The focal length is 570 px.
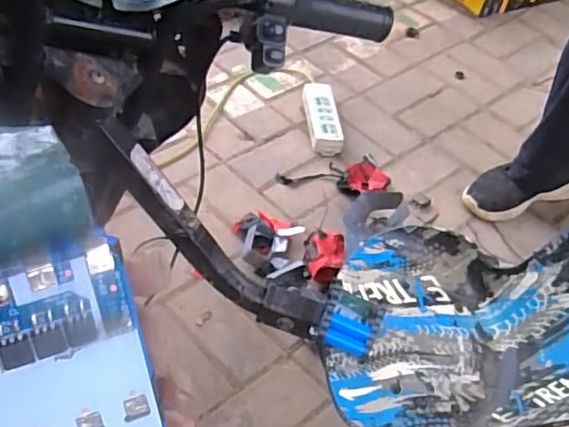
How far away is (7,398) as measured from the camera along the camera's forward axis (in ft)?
0.585

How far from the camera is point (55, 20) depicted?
50.0 cm

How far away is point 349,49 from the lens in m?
1.438

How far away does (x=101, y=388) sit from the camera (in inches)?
7.63

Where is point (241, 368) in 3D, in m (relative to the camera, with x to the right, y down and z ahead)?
(-0.065, 0.234, 0.806)

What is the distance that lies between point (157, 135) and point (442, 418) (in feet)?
1.516

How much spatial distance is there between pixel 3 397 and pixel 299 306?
0.527 m

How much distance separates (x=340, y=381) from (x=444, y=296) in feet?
0.705

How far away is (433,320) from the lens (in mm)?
710

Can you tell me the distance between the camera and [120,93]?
0.542 meters

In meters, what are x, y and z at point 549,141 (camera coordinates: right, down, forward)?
(0.432, -0.105, 0.999)

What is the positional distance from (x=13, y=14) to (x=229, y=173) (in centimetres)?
60.0

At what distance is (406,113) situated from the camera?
1288 millimetres

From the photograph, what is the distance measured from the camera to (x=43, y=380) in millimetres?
183

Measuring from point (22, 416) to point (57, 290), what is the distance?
4.7 centimetres

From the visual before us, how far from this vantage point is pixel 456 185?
45.32 inches

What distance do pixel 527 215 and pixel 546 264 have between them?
440 millimetres

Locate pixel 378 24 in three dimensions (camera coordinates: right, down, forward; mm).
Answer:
(86, -170, 590)
